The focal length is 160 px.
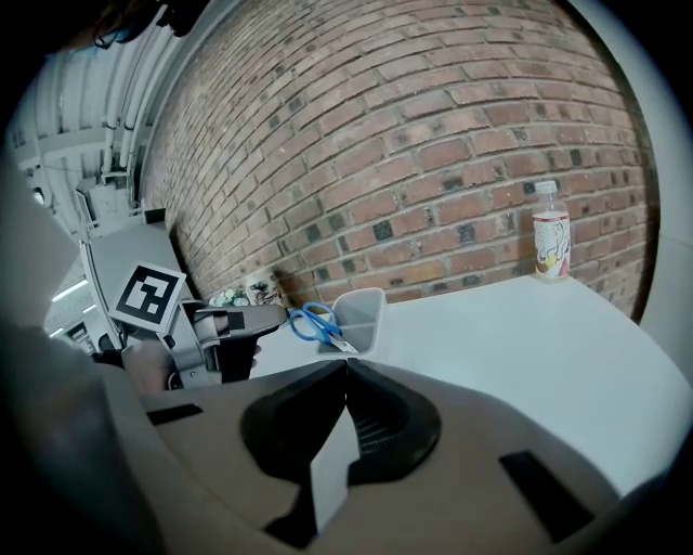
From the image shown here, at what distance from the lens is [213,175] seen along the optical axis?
0.473 metres

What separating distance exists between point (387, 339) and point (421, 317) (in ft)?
0.396

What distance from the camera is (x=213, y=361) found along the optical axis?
0.148m

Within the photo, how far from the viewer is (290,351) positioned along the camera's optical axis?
349 mm

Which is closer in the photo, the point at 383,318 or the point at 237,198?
the point at 383,318

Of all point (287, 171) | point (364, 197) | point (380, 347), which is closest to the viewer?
point (380, 347)

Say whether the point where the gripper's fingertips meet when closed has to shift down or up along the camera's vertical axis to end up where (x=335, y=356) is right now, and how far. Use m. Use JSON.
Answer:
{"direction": "down", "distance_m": 0.042}

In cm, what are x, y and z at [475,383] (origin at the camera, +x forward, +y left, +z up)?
(13.8, -14.5, -11.8)

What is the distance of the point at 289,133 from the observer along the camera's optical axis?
336mm

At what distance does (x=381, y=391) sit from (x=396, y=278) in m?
0.341

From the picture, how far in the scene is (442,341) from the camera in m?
0.220

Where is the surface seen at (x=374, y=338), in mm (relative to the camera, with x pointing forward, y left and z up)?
(188, -32, -72)

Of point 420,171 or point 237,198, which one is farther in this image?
point 237,198

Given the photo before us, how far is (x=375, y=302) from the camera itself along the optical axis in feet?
0.900

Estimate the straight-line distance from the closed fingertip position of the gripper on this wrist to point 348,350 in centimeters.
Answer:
11.6

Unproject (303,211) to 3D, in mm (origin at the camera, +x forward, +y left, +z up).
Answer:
(409, 116, 177)

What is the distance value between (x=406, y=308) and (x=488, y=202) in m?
0.288

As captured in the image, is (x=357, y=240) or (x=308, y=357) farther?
(x=357, y=240)

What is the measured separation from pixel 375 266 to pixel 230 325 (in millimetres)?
324

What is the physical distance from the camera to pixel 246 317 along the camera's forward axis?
0.163m

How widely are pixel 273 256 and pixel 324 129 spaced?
39.0cm

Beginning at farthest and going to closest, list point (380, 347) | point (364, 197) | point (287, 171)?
point (287, 171)
point (364, 197)
point (380, 347)

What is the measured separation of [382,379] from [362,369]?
0.018 metres

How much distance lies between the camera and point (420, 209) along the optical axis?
31.4 centimetres

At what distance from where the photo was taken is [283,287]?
1.774ft

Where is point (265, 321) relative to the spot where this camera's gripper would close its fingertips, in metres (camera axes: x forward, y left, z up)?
(0.075, 0.091, 0.002)

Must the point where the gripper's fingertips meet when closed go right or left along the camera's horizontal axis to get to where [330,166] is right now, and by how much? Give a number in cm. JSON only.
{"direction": "left", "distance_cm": 3.2}
